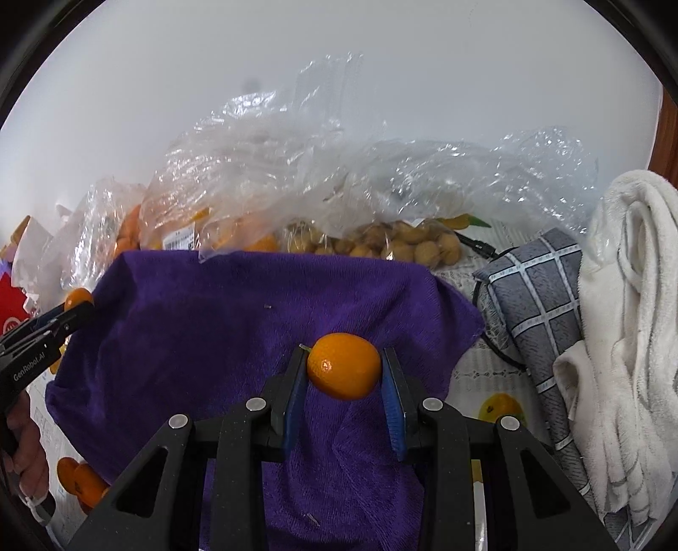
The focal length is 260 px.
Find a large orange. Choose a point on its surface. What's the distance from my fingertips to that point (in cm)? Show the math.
Where the fingertips would meet: at (346, 360), depth ≈ 12.9 cm
Large orange: at (344, 366), depth ≈ 10.0 cm
Ahead = object depth - fingertip depth = 10.0 - 12.9 = -2.9 cm
Right of the fingertips ≈ -0.1 cm
Down from the fingertips ≈ -0.5 cm
Total distance = √(ahead² + right² + down²) = √((-2.9)² + (-0.1)² + (-0.5)²) = 2.9 cm
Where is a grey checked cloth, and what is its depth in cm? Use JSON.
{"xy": [533, 282], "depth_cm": 15.4}
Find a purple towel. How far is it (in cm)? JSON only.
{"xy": [184, 335], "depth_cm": 18.8}
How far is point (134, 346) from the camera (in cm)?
18.1
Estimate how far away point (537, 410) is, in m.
0.135
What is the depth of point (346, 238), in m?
0.207
